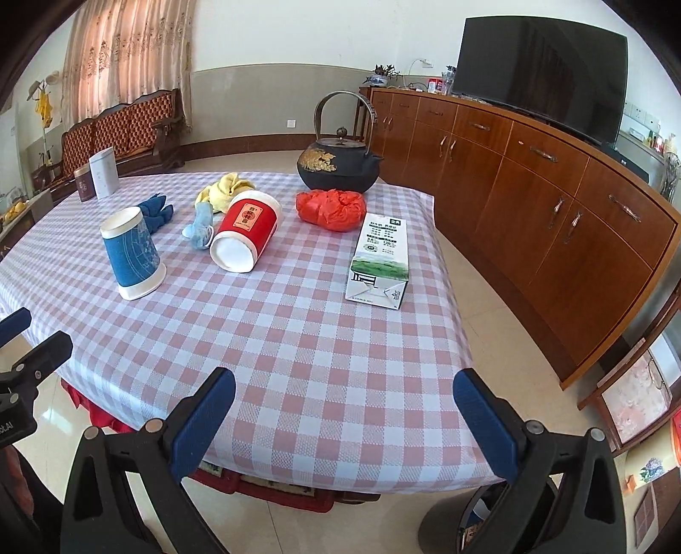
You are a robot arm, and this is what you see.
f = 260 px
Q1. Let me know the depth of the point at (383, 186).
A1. Somewhere near 51.0 cm.

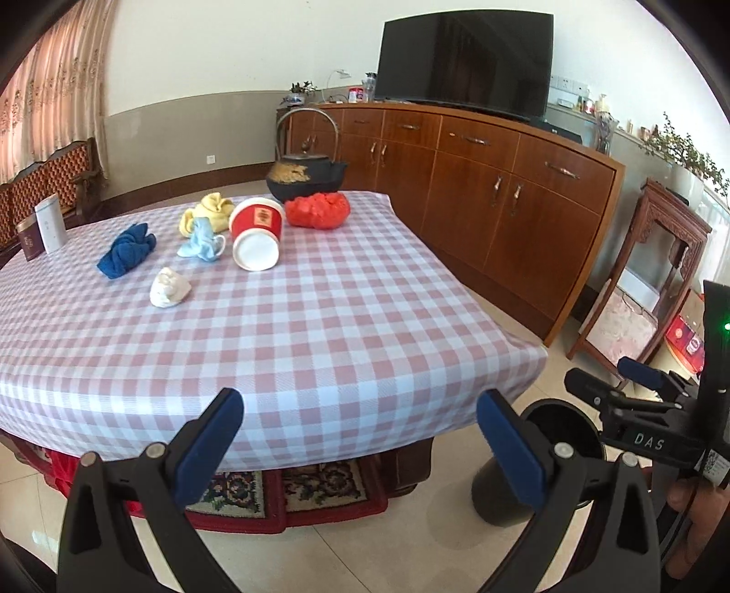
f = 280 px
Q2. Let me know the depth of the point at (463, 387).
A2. Somewhere near 21.7 cm.

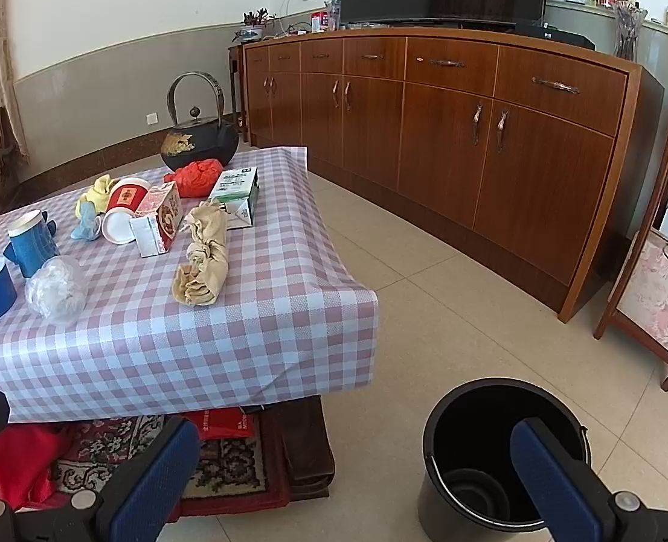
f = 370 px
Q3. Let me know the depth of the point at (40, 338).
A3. Somewhere near 28.7 cm.

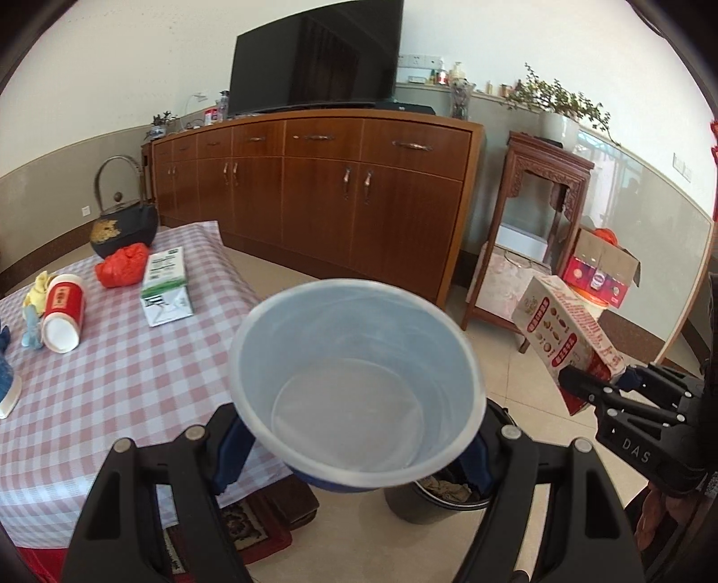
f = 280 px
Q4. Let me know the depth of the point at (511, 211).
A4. Somewhere near 105.9 cm.

